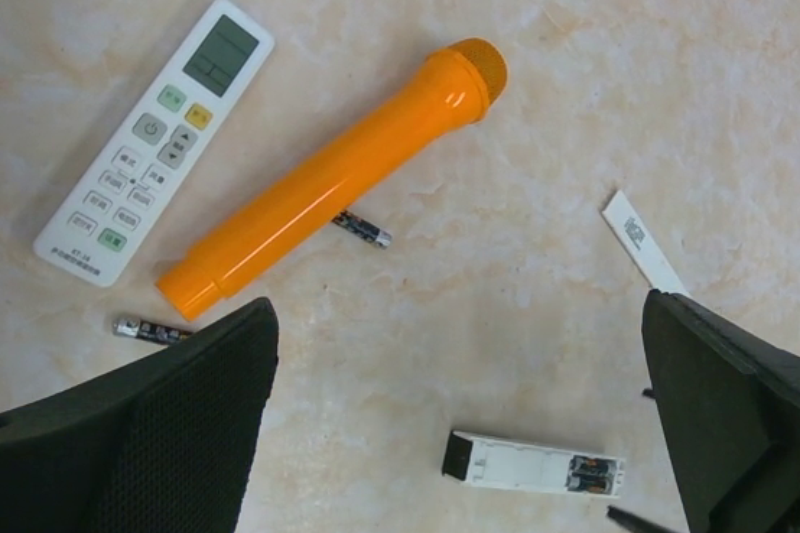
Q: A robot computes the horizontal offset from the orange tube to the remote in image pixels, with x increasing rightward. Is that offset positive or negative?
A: Negative
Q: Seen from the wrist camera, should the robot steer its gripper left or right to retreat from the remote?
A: Right
